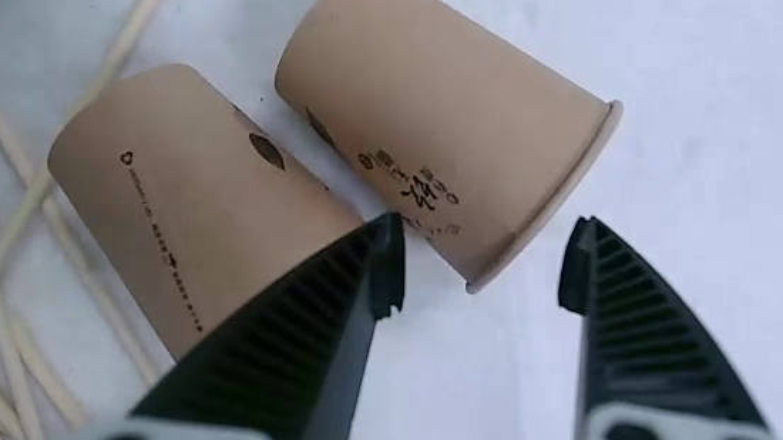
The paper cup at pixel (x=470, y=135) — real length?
8.6 centimeters
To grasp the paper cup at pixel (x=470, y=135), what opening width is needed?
5.5 centimeters
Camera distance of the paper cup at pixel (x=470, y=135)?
17.0 centimeters
